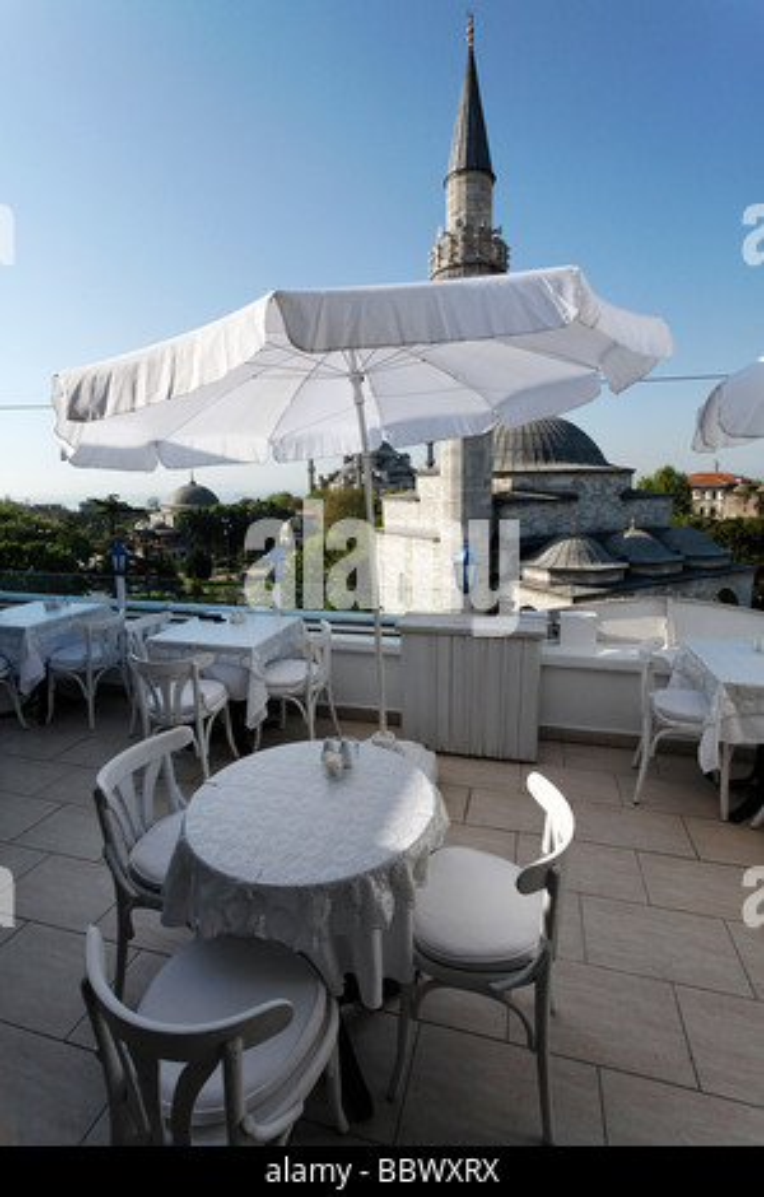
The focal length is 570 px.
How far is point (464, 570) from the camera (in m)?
3.943
